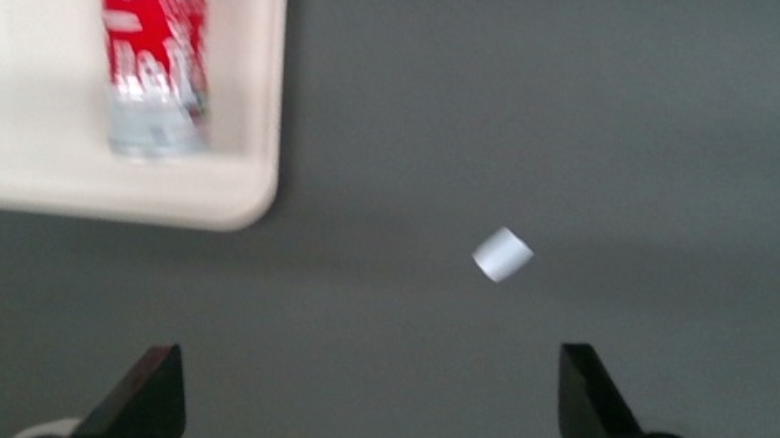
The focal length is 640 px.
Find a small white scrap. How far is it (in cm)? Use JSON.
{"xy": [502, 253], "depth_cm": 38.8}
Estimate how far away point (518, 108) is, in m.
0.37
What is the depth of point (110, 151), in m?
0.37
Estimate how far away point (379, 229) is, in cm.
38.6
